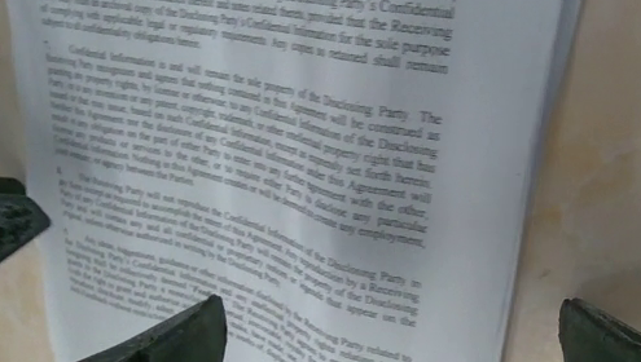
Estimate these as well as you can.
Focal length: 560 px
[INFO] greater camera distance (the spot at (424, 191), the spot at (202, 223)): The spot at (202, 223)
[INFO] the spot at (549, 299) distance from lens: 14 cm
[INFO] spatial distance the spot at (267, 70) to the spot at (424, 191): 6 cm
[INFO] the spot at (426, 119) depth: 15 cm
[INFO] the spot at (114, 182) depth from viewpoint: 23 cm
